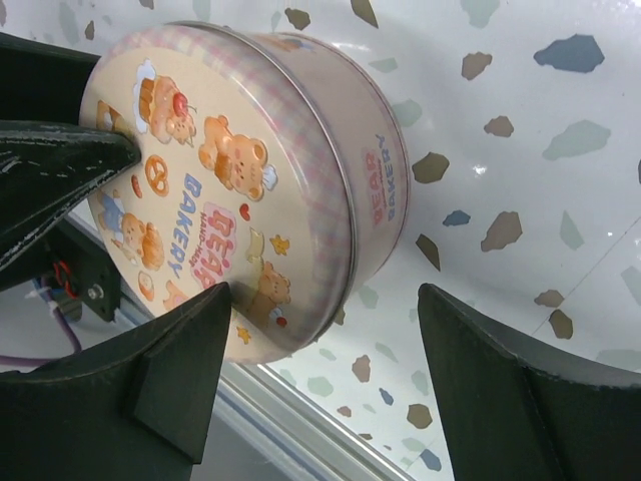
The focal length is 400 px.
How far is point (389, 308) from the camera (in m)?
0.204
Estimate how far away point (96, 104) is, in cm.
15.1
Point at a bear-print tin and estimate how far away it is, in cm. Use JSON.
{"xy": [267, 185], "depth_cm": 12.1}
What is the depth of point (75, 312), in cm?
40.7
